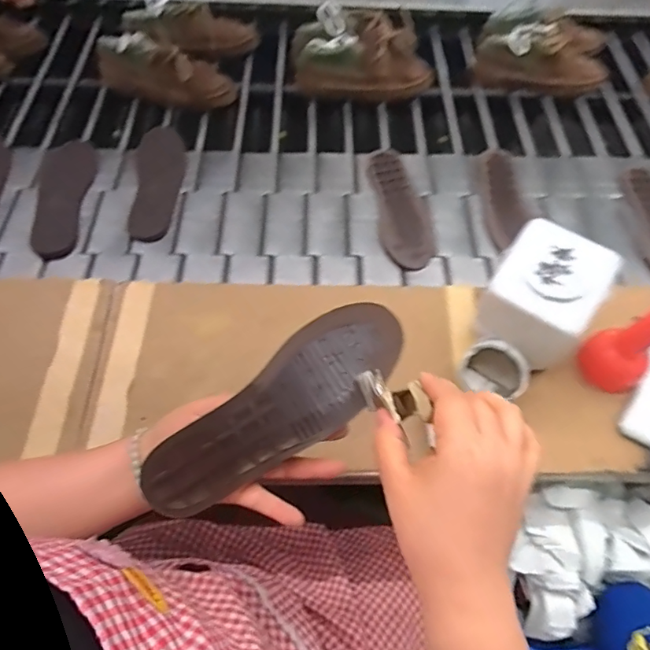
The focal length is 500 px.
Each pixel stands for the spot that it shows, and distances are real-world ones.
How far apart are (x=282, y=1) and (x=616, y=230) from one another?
80.6 cm

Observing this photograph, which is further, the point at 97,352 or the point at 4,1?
the point at 4,1

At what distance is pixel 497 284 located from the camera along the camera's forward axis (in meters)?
0.521

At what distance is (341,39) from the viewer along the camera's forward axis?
0.860 m

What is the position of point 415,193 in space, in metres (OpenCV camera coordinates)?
(0.146, -0.210, 0.802)

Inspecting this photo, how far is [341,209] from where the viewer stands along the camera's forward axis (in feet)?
2.571

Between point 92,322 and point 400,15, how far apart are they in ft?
2.771

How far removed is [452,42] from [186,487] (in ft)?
3.355

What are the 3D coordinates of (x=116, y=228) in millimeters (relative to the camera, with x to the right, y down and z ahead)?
(-301, -139, 722)

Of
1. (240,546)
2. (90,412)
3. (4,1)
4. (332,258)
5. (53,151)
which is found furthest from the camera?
(4,1)

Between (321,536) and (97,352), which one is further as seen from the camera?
(321,536)

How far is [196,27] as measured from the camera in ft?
3.102

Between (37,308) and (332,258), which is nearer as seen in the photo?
(37,308)

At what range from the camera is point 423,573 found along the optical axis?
0.283 metres

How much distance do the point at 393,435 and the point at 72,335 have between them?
44.6cm

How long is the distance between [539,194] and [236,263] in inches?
19.69

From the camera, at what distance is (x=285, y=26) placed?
1.031m

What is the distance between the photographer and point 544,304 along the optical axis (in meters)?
0.509

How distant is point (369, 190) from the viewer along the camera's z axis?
2.631ft

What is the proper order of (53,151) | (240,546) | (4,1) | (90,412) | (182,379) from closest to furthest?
(90,412) < (182,379) < (240,546) < (53,151) < (4,1)

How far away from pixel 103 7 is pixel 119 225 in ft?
1.887

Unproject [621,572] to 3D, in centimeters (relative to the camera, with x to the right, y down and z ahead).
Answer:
(33.9, 28.3, 57.3)

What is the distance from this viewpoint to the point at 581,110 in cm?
101.6
